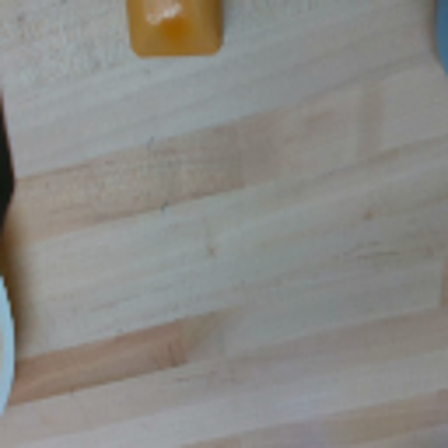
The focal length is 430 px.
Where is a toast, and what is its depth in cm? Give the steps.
Pixel: (173, 26)
Edges: (131, 28), (222, 28)
Size in the image = 222 - 131 = 91 px
Physical size ≈ 4.5 cm
Distance from the camera = focal length * physical size / size in the image = 430 * 4.5 / 91 = 21.3 cm
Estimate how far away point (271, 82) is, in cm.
25.4
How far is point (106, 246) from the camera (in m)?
0.297
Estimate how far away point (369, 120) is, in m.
0.266
